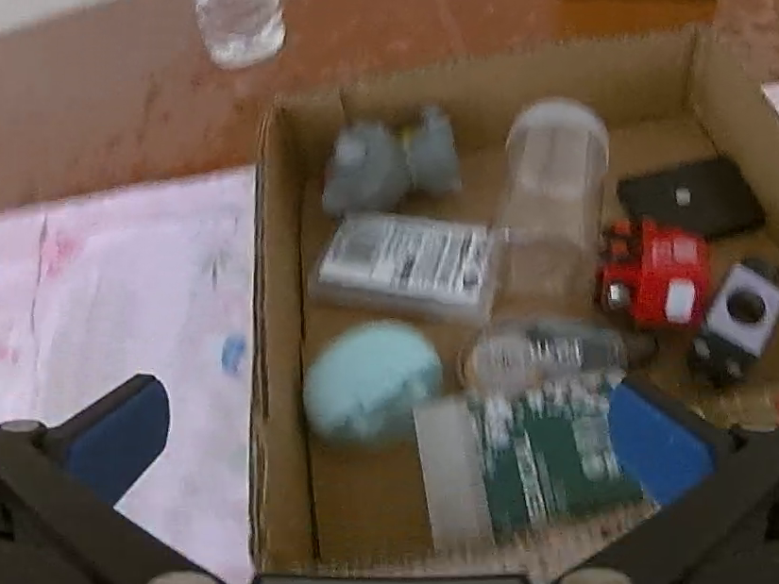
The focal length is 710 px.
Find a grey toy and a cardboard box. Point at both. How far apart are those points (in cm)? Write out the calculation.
Grey toy: pixel (374, 168), depth ≈ 34.2 cm
Cardboard box: pixel (672, 100), depth ≈ 39.3 cm
Offset in the image plane ≈ 18.2 cm
Depth offset = 39.3 − 34.2 = 5.1 cm
Total distance = √(offset in the image plane² + depth offset²) = √(18.2² + 5.1²) = 18.9 cm
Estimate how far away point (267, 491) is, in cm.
21.8
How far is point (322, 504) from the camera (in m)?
0.274
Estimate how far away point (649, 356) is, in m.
0.289
